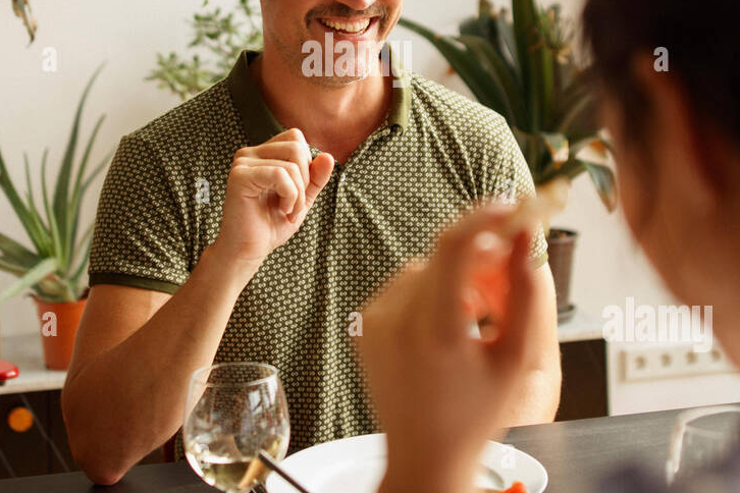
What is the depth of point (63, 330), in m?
2.79
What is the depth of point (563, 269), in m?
3.06
